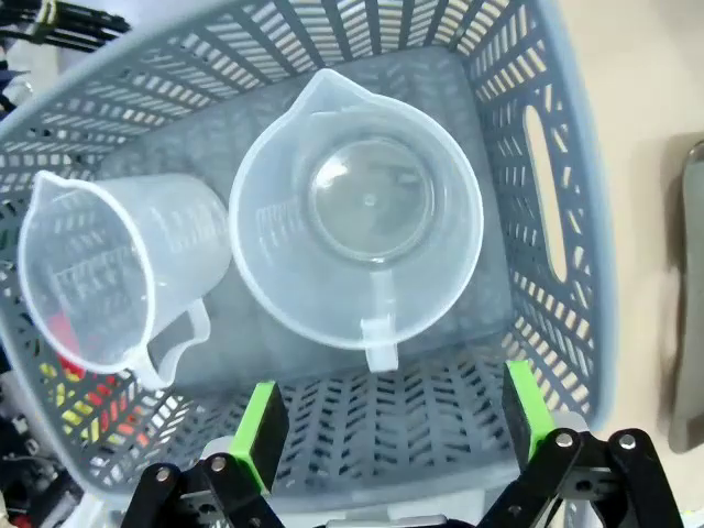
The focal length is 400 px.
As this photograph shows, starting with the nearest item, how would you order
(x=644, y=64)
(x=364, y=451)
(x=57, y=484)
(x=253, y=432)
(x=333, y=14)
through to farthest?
1. (x=253, y=432)
2. (x=333, y=14)
3. (x=364, y=451)
4. (x=644, y=64)
5. (x=57, y=484)

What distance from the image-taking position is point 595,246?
13.7 centimetres

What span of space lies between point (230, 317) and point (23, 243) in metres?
0.154

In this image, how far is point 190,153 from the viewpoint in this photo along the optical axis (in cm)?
25.2

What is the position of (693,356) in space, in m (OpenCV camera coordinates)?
(0.309, 0.079, 0.262)

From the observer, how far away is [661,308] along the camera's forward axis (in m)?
0.258

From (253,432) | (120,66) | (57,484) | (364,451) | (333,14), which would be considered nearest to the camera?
(253,432)

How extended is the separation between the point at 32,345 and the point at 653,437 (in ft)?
1.667

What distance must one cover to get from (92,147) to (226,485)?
0.797ft

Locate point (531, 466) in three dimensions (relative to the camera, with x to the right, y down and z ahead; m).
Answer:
(0.042, 0.047, 0.080)

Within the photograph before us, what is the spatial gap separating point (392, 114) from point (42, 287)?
192 mm

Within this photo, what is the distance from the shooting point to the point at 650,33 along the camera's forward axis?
0.206 meters

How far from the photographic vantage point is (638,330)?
0.265m

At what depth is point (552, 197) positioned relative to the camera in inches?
9.65

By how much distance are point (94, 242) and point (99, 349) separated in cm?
6.1

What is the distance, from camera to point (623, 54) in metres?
0.215

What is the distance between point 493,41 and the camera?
17.0 cm

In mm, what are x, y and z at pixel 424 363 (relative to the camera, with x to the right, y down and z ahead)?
(46, 62, 257)

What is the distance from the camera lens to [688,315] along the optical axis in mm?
254

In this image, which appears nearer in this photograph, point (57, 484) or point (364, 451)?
point (364, 451)

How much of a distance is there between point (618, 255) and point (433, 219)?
14.8 centimetres

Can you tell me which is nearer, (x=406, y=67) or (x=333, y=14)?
(x=333, y=14)

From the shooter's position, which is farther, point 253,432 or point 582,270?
point 582,270
